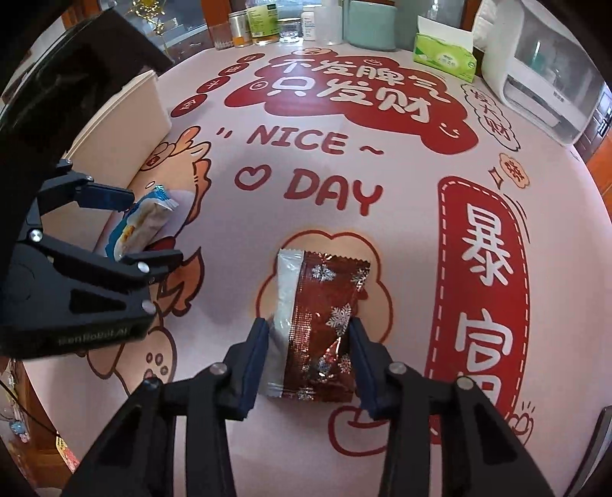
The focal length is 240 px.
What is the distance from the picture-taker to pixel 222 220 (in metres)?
0.160

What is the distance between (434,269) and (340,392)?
0.315ft

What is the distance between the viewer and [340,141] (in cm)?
18.7

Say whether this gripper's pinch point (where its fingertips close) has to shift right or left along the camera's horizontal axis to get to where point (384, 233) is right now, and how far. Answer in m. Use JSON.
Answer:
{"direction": "right", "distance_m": 0.050}

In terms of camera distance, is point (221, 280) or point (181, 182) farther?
point (181, 182)

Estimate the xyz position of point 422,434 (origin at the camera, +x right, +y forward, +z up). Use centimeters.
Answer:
(3.1, 4.4, -4.5)

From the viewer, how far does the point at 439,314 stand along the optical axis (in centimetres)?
12.6

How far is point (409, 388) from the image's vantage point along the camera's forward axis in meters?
0.063

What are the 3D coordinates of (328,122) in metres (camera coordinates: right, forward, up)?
(0.021, 0.200, 0.137)

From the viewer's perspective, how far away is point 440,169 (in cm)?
17.1

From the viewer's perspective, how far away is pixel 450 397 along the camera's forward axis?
0.060 m

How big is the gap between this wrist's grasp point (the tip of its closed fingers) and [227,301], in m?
0.052

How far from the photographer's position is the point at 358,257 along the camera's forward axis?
0.469 ft

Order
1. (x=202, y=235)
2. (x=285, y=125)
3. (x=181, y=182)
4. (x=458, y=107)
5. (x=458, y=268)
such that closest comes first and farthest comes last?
(x=458, y=268)
(x=202, y=235)
(x=181, y=182)
(x=285, y=125)
(x=458, y=107)

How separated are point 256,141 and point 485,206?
214 millimetres

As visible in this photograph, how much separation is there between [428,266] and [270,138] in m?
0.172

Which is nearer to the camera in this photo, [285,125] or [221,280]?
[221,280]

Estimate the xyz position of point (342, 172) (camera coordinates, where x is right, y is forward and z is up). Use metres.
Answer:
(0.028, 0.171, 0.070)

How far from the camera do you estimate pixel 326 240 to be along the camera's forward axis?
0.149 metres

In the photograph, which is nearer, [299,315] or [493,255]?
[299,315]

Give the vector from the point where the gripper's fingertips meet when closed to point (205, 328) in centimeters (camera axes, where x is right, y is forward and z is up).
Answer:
(-6.3, 0.1, -0.4)

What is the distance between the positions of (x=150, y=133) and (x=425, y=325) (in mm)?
310

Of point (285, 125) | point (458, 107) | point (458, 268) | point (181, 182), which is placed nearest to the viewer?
point (458, 268)

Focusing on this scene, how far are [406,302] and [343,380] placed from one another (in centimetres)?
6.0

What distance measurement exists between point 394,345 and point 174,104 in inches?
16.29

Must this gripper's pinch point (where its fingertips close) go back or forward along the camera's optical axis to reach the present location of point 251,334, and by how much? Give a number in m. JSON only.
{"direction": "back", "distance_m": 0.027}

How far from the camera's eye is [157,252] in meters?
0.117
